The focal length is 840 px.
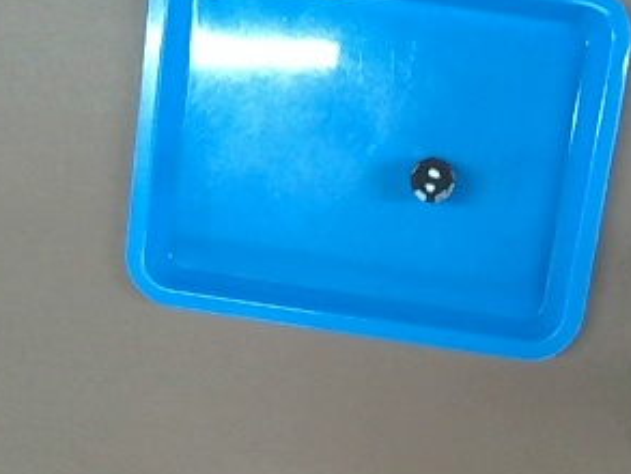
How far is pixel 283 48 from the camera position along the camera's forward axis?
60.9 cm

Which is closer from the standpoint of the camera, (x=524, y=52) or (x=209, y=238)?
(x=524, y=52)

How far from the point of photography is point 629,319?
605mm

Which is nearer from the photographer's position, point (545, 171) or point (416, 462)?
point (545, 171)

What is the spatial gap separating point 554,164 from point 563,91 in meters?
0.053

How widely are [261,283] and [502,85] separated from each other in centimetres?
22.8

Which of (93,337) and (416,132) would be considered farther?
(93,337)

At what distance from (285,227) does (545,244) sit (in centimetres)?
19.3

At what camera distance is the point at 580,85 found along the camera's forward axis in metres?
0.585

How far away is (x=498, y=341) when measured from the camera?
590 mm

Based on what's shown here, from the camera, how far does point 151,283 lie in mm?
616

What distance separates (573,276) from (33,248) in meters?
0.402

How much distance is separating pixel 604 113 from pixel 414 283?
0.598 ft

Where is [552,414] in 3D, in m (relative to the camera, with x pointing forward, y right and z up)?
(0.619, 0.181, -0.135)

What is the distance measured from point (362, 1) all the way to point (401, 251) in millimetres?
182

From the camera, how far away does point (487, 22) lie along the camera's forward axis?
0.589 m

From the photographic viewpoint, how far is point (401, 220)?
0.614 metres

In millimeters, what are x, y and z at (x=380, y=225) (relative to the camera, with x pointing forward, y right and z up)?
(617, 49, 9)

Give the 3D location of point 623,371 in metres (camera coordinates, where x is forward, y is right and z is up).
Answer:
(0.609, 0.232, -0.102)

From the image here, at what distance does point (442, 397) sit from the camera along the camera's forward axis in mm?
628

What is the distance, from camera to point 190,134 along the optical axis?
62.6 centimetres
